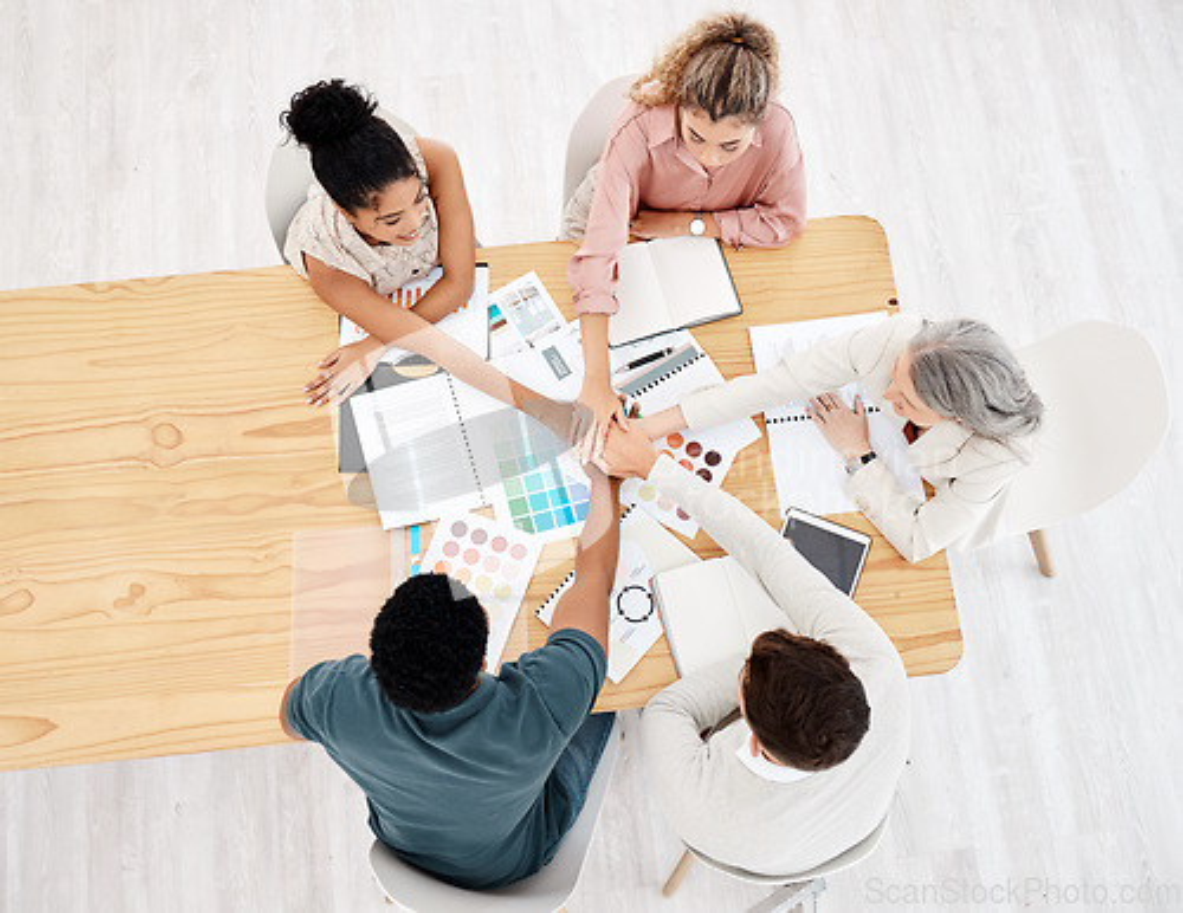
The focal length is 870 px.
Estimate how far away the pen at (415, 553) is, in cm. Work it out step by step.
Edges: (414, 526), (415, 574)
Real size across the line of sight ≈ 8.4 cm
Apparent size = √((415 - 414)² + (574 - 526)²) = 48 px
Distance from the camera = focal length × real size / apparent size = 870 × 8.4 / 48 = 152.2 cm
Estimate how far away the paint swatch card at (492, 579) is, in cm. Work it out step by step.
Edges: (536, 538), (485, 669)
Real size across the line of sight ≈ 24.2 cm
Apparent size = √((536 - 485)² + (669 - 538)²) = 141 px
Distance from the camera = focal length × real size / apparent size = 870 × 24.2 / 141 = 149.3 cm
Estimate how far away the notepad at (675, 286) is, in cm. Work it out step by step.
Edges: (608, 331), (739, 297)
Real size across the line of sight ≈ 25.7 cm
Apparent size = √((739 - 608)² + (331 - 297)²) = 135 px
Distance from the camera = focal length × real size / apparent size = 870 × 25.7 / 135 = 165.6 cm
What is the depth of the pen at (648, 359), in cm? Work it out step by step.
Edges: (617, 371), (674, 350)
Real size across the line of sight ≈ 11.6 cm
Apparent size = √((674 - 617)² + (371 - 350)²) = 61 px
Distance from the camera = focal length × real size / apparent size = 870 × 11.6 / 61 = 165.4 cm
